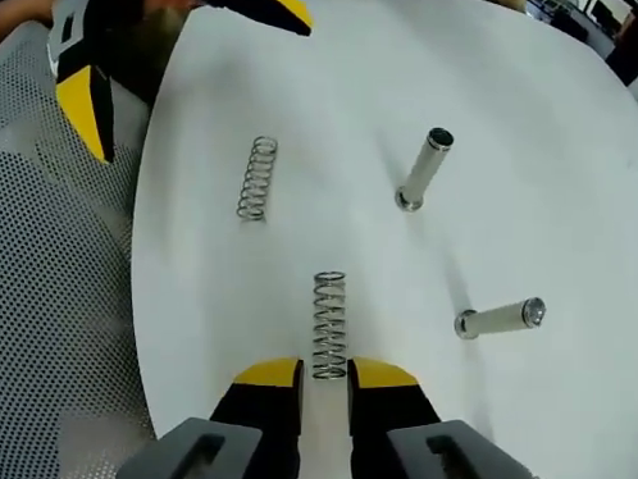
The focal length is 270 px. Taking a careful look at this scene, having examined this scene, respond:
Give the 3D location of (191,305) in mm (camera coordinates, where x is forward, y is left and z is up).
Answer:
(136, 71, -36)

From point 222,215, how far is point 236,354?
8.0cm

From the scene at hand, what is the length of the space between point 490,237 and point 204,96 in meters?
0.246

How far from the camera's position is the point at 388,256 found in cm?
14.2

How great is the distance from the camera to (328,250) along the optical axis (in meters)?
0.145

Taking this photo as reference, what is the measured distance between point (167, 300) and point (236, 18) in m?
0.364

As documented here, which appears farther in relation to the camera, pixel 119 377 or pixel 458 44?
pixel 458 44

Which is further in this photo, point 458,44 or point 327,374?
point 458,44

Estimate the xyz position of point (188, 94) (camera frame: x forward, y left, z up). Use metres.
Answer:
(0.203, 0.119, 0.134)

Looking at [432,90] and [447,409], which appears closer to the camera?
[447,409]

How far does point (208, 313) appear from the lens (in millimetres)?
134

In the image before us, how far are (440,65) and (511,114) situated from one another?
85mm

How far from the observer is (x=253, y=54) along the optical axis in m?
0.221

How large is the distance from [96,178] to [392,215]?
0.215 m

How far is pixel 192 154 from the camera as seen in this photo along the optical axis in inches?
6.84

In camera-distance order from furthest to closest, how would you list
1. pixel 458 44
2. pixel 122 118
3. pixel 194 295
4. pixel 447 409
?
pixel 458 44 > pixel 122 118 > pixel 194 295 > pixel 447 409

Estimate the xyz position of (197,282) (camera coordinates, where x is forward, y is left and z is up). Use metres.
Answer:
(0.140, 0.068, -0.024)

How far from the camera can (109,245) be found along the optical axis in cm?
15.4

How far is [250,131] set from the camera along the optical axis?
178 mm

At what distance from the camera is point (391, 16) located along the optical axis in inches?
10.14

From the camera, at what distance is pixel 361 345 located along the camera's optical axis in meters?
0.126

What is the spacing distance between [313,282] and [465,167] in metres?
0.129

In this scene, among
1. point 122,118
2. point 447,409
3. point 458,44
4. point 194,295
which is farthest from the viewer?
point 458,44
